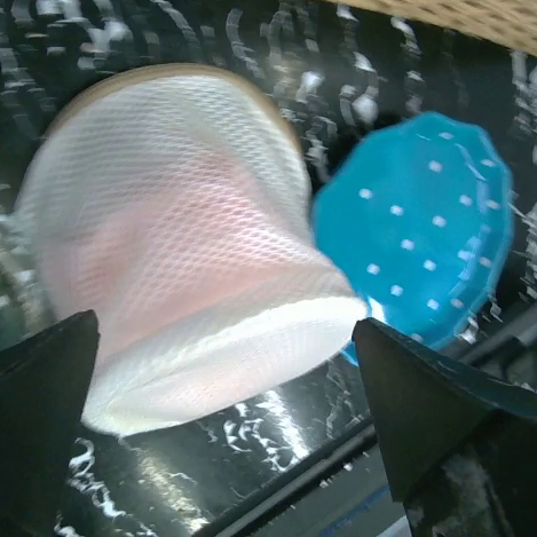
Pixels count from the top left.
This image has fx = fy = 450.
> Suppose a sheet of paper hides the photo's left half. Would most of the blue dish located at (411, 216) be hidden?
No.
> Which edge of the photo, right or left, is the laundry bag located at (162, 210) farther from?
Right.
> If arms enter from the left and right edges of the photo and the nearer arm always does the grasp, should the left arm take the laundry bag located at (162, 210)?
Yes.
